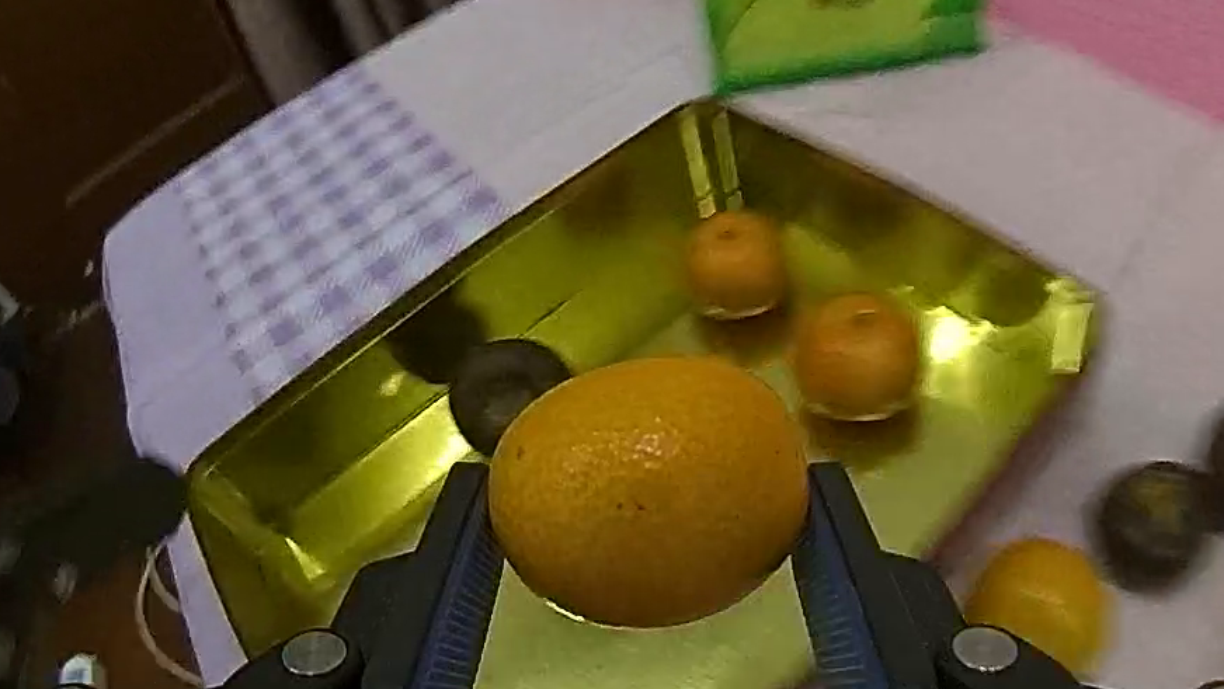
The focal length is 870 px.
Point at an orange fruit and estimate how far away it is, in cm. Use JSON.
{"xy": [646, 493], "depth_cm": 9.8}
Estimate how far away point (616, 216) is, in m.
0.321
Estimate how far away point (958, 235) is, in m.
0.251
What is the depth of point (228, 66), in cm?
123.3
